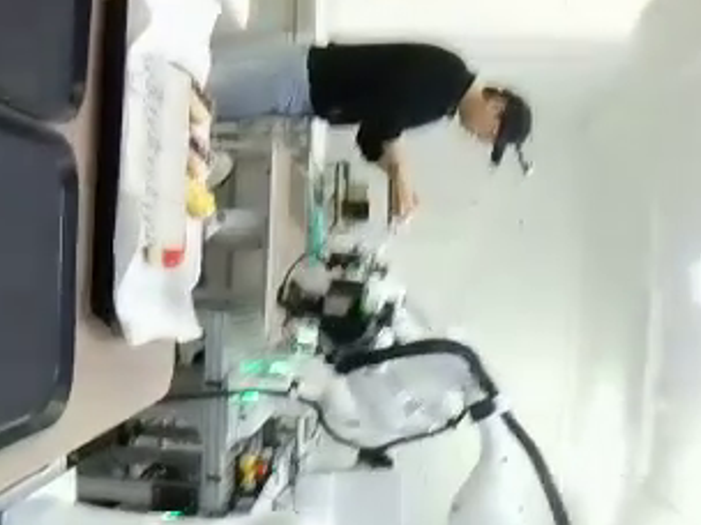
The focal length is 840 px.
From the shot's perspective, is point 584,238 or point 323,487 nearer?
point 323,487

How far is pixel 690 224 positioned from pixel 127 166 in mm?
3303

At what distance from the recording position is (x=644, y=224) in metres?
4.209

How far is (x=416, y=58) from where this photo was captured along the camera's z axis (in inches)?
105.47

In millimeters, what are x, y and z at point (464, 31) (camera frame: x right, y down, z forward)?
(717, -1419, 4987)

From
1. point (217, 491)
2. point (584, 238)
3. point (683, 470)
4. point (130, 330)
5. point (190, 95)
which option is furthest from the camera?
point (584, 238)

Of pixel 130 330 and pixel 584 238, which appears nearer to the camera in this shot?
pixel 130 330

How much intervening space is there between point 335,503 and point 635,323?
7.117ft

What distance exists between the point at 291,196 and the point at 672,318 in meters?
2.039

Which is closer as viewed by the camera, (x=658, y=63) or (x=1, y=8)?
(x=1, y=8)

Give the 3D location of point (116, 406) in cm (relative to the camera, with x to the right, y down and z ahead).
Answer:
(-26.1, 16.1, 90.1)

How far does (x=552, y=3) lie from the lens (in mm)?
4794

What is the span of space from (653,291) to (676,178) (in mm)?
585

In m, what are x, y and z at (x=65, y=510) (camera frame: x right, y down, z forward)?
(-0.371, 0.327, 1.023)

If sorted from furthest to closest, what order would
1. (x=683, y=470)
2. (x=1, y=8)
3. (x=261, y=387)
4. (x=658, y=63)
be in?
(x=658, y=63) > (x=683, y=470) > (x=261, y=387) > (x=1, y=8)

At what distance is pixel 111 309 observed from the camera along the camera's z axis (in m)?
0.838

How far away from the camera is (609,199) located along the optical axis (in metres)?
4.817

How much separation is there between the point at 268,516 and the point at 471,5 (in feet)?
14.260

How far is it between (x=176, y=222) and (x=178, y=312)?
138mm

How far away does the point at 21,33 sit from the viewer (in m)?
0.623

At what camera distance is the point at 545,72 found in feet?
16.709

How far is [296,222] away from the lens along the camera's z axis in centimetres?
280.3

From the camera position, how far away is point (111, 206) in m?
0.832
